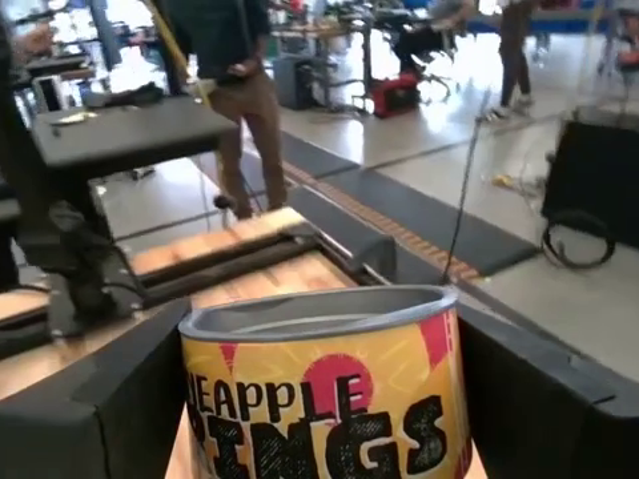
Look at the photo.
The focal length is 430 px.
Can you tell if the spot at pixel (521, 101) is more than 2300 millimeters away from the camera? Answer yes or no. yes
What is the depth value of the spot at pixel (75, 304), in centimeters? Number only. 57.8
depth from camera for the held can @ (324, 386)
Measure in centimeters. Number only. 7.2
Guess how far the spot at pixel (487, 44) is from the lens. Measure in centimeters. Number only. 451.8
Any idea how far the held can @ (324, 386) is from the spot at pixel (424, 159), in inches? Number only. 141.2
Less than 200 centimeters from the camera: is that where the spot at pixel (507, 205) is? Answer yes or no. no
